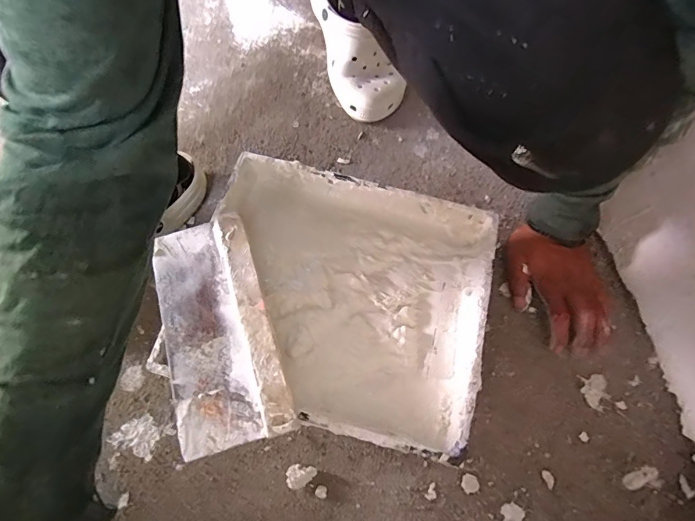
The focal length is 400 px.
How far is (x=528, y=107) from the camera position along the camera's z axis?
0.296 metres

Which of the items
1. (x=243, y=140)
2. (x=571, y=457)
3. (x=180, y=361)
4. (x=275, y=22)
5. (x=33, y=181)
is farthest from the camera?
(x=275, y=22)

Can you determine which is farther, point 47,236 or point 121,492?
point 121,492

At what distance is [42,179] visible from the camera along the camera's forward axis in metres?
0.227

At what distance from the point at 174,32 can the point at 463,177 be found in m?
0.454

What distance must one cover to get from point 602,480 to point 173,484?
46.8cm

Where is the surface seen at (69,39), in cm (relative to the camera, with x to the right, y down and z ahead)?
(-13.2, -10.5, 18.2)

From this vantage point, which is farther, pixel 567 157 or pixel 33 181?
pixel 567 157

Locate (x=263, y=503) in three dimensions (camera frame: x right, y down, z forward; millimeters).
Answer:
(-91, 261, 411)

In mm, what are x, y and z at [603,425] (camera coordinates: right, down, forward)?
(290, 190, 478)

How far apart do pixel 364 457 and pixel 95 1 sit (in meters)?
0.450

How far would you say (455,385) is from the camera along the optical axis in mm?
433

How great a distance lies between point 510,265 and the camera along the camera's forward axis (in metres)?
0.544

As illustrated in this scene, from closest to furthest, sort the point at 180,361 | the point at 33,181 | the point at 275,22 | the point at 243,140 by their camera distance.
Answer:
the point at 33,181, the point at 180,361, the point at 243,140, the point at 275,22

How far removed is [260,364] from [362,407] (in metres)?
0.123

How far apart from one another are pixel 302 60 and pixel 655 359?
26.11 inches

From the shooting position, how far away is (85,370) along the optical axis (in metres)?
0.251

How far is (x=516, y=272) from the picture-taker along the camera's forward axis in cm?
53.6

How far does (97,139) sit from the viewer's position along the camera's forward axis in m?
0.232

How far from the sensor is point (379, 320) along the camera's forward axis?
1.516ft

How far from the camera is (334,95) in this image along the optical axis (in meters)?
0.654

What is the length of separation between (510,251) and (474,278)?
0.342 ft

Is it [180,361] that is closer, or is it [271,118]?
[180,361]
